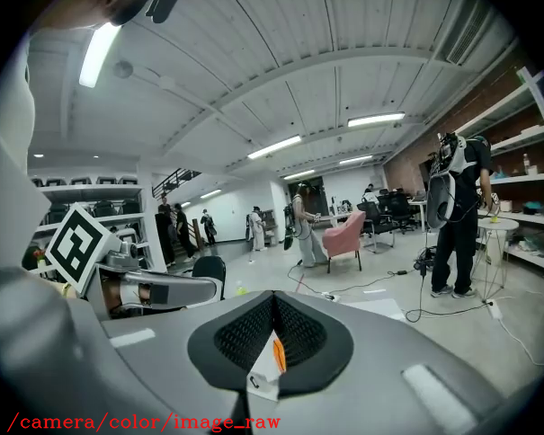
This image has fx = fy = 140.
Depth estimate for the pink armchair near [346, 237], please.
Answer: 5.9 ft, roughly.
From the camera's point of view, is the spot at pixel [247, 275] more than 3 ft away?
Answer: yes
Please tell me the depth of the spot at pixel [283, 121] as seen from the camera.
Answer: 8.0 ft or so.
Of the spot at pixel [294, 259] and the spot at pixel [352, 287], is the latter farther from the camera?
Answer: no
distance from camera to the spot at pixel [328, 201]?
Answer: 16.5 ft, roughly.
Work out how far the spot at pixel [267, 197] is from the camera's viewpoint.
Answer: I'd say 15.6 ft.
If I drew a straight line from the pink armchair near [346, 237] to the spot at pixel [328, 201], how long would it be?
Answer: Roughly 11.7 ft in a straight line.
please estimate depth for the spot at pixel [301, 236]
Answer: Depth: 7.3 ft.
